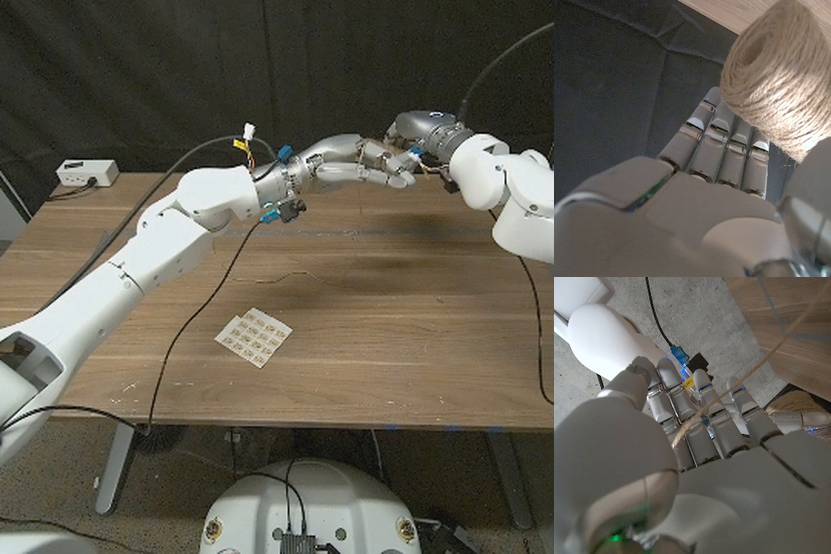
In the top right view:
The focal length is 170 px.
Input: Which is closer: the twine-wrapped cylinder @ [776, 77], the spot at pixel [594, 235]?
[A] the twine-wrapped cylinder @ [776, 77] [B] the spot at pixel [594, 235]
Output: [B]
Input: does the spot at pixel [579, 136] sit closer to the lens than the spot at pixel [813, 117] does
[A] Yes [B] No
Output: [B]
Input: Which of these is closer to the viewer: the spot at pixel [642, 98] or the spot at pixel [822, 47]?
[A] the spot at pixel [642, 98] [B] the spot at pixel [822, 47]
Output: [B]
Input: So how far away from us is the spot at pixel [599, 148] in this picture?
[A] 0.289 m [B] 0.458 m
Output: [B]
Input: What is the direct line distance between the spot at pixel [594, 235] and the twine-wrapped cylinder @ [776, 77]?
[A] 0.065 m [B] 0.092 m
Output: [B]
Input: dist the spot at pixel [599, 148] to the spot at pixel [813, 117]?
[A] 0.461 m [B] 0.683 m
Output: [A]
